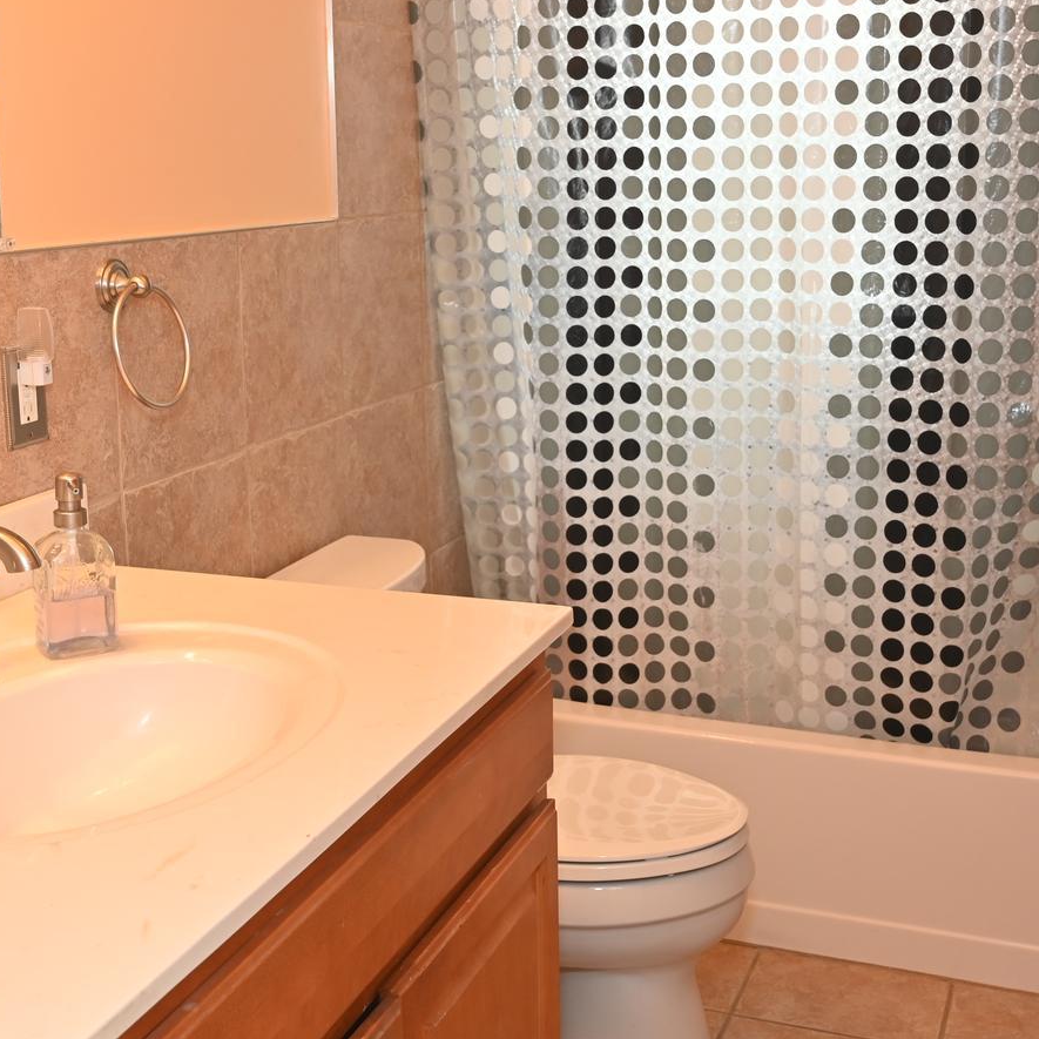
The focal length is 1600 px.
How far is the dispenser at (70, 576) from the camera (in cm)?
162.8
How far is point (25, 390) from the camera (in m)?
1.848
